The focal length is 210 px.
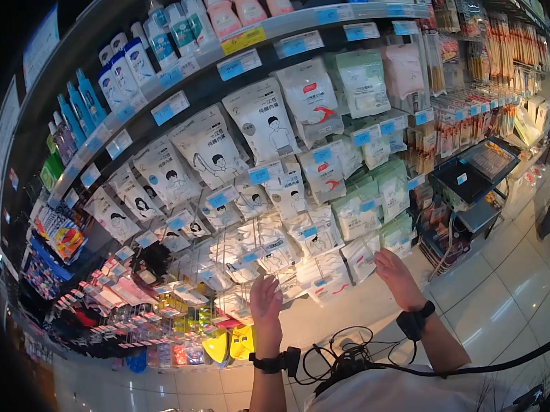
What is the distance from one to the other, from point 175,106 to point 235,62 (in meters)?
0.145

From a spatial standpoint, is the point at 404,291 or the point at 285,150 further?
the point at 285,150

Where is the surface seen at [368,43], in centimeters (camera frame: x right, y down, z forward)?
(33.1, -63.8, 57.7)

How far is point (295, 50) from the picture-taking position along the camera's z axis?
332mm

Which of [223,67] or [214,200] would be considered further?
[214,200]

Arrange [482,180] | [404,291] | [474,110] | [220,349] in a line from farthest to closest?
1. [220,349]
2. [482,180]
3. [474,110]
4. [404,291]

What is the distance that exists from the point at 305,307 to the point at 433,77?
1387 millimetres

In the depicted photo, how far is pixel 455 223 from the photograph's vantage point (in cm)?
93.0

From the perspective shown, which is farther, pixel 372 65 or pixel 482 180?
pixel 482 180

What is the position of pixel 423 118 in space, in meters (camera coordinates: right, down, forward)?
(0.405, -0.252, 0.448)

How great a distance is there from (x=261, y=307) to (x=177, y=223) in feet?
1.038

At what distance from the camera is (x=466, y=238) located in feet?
2.890

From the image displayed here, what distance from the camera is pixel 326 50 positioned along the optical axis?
56.7cm

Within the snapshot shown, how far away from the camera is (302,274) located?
0.994 m

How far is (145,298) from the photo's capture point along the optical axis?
0.817 metres

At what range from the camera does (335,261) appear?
3.252 ft

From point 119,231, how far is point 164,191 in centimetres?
25.2

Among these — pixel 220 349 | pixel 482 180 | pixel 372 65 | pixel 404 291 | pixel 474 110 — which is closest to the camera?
pixel 404 291

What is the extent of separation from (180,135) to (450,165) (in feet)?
3.993

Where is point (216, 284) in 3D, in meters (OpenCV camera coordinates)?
(-0.282, 0.366, 0.923)

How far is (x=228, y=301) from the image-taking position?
1044 mm

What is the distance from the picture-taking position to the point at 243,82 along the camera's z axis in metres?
0.720

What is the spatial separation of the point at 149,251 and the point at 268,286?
2.247ft
